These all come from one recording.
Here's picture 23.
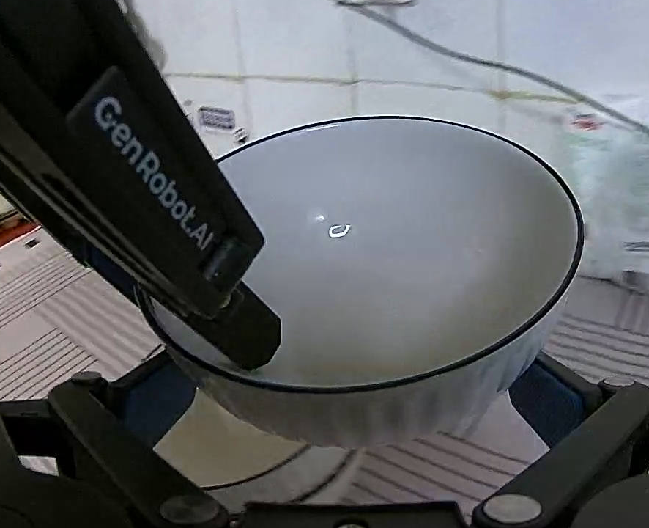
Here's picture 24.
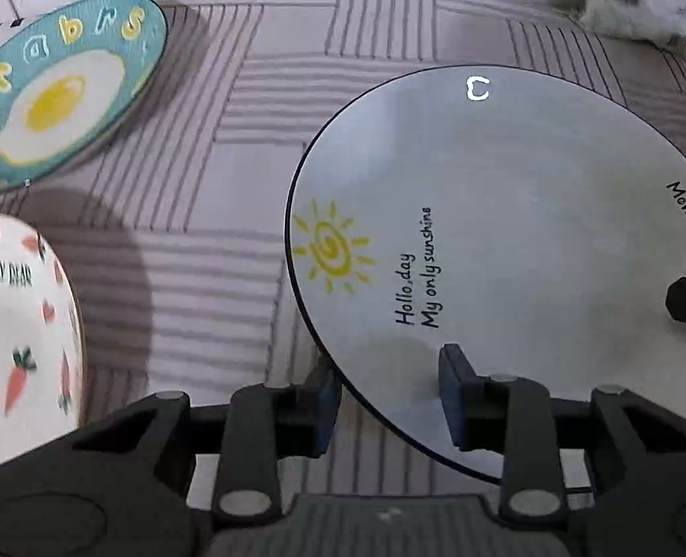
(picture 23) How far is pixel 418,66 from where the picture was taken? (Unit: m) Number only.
0.453

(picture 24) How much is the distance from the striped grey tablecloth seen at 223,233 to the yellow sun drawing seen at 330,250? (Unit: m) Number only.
0.097

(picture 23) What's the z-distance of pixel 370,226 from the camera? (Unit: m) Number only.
0.174

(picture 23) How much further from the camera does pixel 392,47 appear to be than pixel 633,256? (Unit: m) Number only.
0.106

